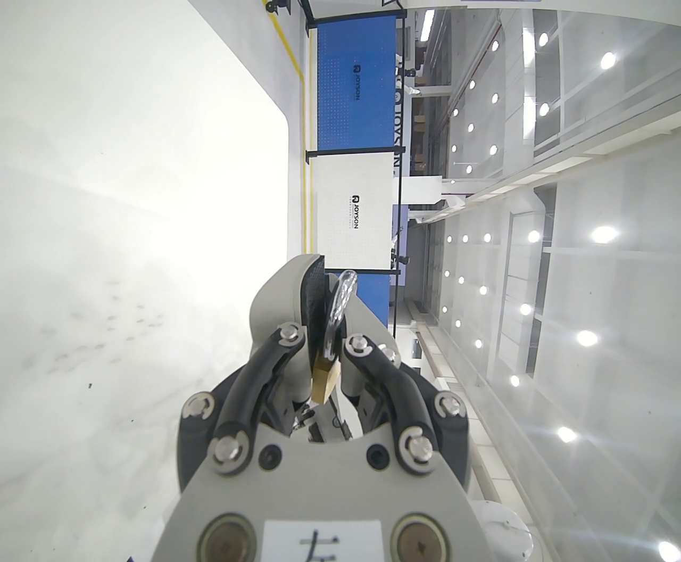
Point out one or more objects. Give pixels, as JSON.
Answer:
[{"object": "brass lock", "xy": [324, 381]}]

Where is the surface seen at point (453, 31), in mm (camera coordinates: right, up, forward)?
(3512, 7238, 6813)

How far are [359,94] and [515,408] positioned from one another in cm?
811.3

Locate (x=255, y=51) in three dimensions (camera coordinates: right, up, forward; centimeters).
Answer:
(-55.5, 167.8, 176.3)

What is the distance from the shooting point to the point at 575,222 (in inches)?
204.37

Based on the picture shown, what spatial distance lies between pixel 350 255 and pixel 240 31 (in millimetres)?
2359

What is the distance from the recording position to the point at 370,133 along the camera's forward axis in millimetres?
2968

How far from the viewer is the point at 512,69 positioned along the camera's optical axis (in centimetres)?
547.2

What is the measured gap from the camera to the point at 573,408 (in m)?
5.00

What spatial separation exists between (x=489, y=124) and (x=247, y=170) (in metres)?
9.12

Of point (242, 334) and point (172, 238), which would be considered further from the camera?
point (242, 334)

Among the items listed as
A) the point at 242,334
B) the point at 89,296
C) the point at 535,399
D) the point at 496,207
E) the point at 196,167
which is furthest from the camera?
the point at 496,207

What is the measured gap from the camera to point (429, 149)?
346.13 inches

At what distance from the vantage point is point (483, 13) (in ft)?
18.43

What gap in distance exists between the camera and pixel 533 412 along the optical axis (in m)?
5.99

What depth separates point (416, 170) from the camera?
902.7 centimetres

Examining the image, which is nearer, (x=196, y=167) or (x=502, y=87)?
(x=196, y=167)

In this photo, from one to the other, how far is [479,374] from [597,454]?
3.62 metres
